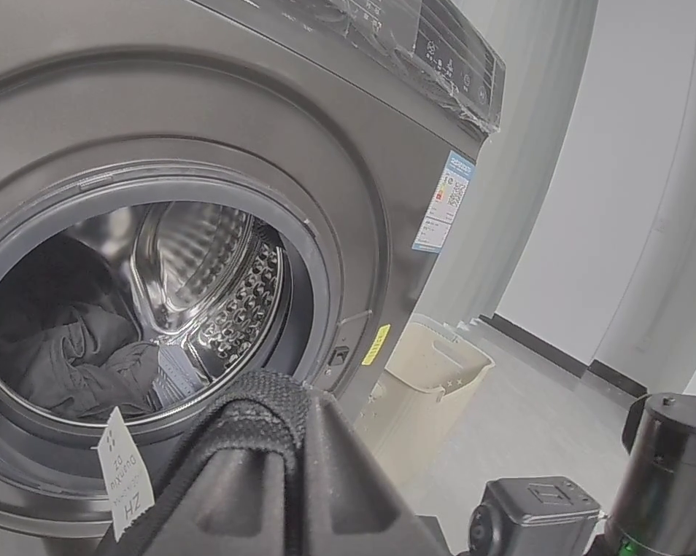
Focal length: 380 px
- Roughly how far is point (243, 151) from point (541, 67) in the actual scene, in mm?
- It's about 1930 mm.
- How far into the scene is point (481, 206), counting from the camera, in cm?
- 171.4 cm or so.
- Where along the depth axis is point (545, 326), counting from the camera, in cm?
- 231.6 cm or so.
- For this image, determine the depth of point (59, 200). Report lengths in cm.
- The camera is 16.6 cm from point (59, 200).
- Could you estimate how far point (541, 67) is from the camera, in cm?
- About 159.1 cm from the camera.
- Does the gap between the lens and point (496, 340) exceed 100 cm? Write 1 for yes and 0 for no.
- 1
